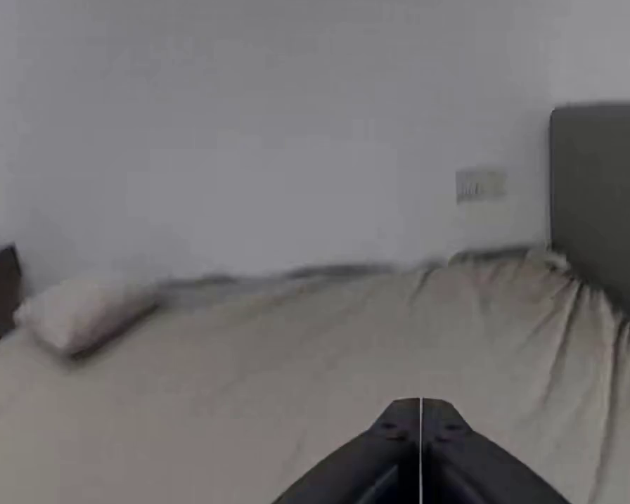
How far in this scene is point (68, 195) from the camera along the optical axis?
1461mm

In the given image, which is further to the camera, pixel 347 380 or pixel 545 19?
pixel 545 19

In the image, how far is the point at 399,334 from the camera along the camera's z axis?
2.924 feet

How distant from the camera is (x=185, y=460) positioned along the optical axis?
615 mm

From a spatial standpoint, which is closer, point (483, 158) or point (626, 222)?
point (626, 222)

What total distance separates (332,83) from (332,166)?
0.27 m

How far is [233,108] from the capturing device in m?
1.26

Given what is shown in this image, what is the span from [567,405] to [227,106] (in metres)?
1.25

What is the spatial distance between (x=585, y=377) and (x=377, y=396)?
38.9 cm

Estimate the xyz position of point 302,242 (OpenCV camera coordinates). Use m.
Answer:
(-0.043, -0.033, 1.372)

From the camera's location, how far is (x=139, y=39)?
48.68 inches

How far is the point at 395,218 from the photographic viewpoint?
129.9 centimetres

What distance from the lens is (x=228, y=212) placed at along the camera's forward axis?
54.24 inches

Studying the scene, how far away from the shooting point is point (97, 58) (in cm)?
127.9

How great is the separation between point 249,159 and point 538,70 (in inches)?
39.29

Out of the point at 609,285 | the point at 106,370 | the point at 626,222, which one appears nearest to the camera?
the point at 626,222

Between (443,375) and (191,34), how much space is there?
1273mm

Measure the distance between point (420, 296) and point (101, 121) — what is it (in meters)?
1.29

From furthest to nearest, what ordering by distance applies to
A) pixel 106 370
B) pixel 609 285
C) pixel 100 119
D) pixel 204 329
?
pixel 100 119 > pixel 204 329 > pixel 106 370 > pixel 609 285

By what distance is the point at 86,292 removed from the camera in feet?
3.73

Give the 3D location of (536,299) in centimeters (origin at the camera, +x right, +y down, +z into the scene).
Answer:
(55.6, 12.8, 90.3)

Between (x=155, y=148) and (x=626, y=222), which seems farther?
(x=155, y=148)

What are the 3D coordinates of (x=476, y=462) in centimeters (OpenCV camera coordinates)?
(3.2, 4.6, 7.3)
